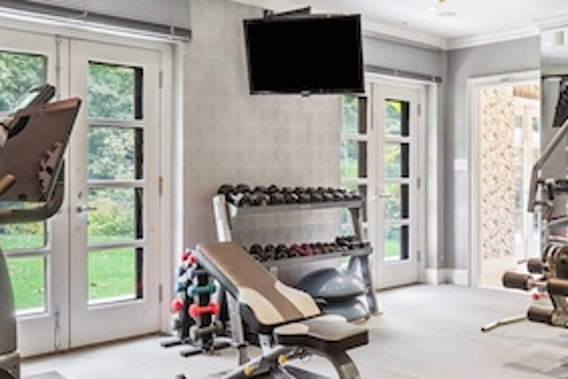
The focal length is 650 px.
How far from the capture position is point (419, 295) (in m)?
6.71

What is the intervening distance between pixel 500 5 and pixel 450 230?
9.01ft

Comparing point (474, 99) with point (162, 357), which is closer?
point (162, 357)

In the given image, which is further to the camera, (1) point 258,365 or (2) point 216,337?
(2) point 216,337

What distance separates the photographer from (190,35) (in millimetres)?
5489

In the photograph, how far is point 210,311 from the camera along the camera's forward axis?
4.96m

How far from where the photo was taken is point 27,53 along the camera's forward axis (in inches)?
196

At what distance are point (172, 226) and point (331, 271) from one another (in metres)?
1.38

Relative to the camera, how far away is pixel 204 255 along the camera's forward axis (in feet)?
13.6

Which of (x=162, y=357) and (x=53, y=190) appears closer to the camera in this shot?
(x=53, y=190)

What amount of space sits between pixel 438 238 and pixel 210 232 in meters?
3.00

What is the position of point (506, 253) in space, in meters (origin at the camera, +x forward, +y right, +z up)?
(8.03, 2.87, -0.83)

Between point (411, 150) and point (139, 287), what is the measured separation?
3380 millimetres

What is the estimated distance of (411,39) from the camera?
23.2 ft

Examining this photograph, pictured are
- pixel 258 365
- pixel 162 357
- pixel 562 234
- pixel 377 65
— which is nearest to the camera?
pixel 258 365

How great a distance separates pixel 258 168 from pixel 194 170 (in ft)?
2.04

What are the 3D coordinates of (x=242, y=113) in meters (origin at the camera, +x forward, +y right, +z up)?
(5.78, -0.32, 0.65)

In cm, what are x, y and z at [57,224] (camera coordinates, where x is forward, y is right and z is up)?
(507, -156, -25)

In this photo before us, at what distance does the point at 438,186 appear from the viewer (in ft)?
24.1

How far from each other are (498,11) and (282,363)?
156 inches

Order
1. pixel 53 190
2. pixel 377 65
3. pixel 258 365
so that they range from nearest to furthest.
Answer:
pixel 53 190
pixel 258 365
pixel 377 65

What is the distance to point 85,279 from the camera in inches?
205

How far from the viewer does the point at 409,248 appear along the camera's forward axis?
7.39 metres
